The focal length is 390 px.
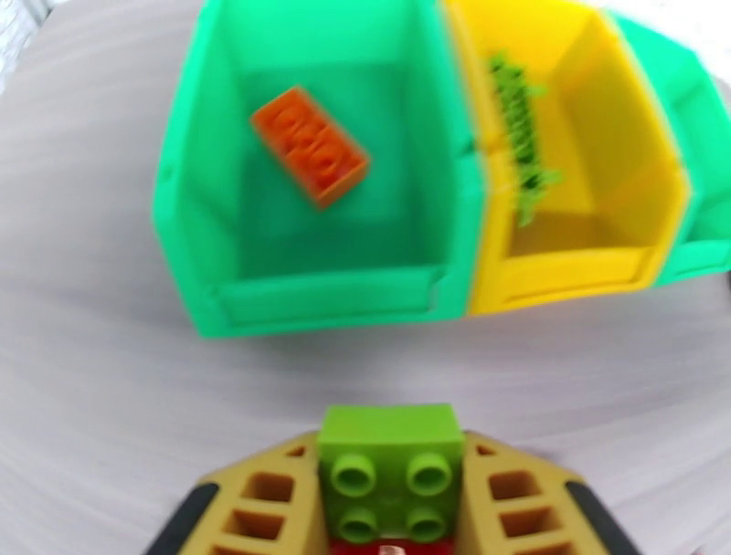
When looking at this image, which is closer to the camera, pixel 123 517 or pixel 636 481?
pixel 123 517

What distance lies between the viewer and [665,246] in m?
0.162

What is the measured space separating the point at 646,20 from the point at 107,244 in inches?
23.26

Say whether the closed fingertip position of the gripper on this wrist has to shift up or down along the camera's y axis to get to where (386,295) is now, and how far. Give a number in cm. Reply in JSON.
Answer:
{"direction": "up", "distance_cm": 3.6}

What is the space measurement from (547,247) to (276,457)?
0.190 metres

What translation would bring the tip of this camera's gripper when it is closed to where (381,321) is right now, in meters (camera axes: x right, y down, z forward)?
(-0.003, -0.024, 0.074)

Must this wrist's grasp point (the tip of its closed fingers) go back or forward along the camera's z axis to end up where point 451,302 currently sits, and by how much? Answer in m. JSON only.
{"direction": "forward", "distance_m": 0.073}

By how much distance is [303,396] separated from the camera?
18.3 cm

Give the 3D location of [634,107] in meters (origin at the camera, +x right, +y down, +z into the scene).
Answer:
(0.144, -0.090, 0.164)

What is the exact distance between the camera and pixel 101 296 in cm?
17.9

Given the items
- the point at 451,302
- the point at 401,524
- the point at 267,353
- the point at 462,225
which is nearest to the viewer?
the point at 401,524

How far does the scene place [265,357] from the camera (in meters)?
0.185

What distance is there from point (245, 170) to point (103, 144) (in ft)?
0.400

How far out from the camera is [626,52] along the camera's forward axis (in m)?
0.162

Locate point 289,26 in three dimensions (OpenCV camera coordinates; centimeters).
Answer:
(-5.4, -13.9, 18.3)

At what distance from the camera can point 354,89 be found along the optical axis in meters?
0.221

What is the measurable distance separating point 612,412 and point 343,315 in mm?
184

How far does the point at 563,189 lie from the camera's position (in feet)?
0.725

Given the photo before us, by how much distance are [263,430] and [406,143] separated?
0.579ft

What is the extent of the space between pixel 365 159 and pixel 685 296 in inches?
10.21

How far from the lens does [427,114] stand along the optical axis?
0.166 m

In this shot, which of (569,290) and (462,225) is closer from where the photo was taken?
(462,225)

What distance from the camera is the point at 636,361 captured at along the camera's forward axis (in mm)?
205

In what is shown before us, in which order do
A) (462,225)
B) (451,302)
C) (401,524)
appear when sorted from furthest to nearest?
(451,302)
(462,225)
(401,524)

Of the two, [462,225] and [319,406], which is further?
[319,406]

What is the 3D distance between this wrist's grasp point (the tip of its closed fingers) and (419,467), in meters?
0.025

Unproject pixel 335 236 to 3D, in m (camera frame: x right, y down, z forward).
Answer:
(-0.024, -0.015, 0.200)
